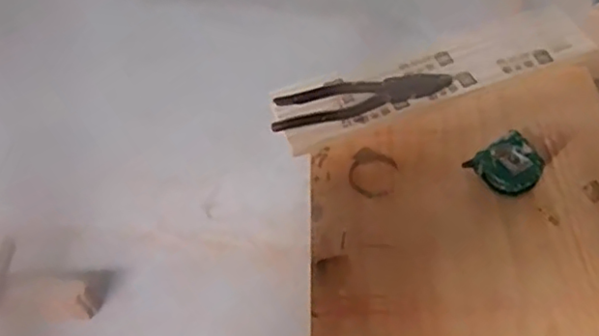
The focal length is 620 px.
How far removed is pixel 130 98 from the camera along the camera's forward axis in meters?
1.709

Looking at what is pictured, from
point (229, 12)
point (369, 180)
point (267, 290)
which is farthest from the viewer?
point (229, 12)

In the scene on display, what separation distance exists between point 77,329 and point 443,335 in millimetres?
1147

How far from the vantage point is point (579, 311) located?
52.7cm

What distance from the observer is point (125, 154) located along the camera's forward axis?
1.601m

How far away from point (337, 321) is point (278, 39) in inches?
49.63

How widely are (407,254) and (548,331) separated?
0.446 feet

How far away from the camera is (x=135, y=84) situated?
5.621 ft

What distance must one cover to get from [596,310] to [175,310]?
111.5cm

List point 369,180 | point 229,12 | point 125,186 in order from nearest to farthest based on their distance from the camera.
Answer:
point 369,180
point 125,186
point 229,12

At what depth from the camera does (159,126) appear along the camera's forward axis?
5.290ft

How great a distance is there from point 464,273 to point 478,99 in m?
0.203

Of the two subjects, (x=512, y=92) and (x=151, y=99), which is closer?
(x=512, y=92)

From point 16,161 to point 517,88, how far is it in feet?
4.224

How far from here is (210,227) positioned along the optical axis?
1.513 metres

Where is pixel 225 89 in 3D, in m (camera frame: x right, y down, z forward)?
(-0.203, -0.216, 1.689)

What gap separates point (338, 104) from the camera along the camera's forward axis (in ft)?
2.191

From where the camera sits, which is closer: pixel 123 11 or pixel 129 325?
pixel 129 325

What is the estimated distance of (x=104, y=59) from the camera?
1652mm

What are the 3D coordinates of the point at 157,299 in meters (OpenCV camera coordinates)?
(-0.339, 0.316, 1.475)

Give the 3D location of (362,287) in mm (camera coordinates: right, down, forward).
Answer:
(57, 108, 557)

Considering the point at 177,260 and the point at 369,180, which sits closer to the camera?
the point at 369,180

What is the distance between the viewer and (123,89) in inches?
67.11
